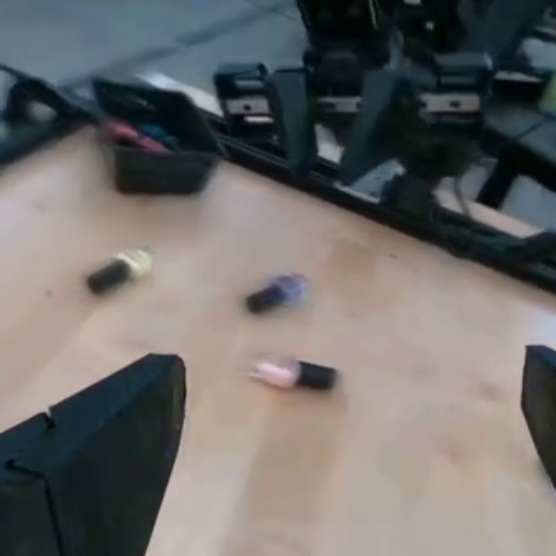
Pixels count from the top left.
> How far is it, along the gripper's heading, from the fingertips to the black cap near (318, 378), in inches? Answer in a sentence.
The fingertips would draw even with the black cap near (318, 378) after a forward move of 9.3 in.
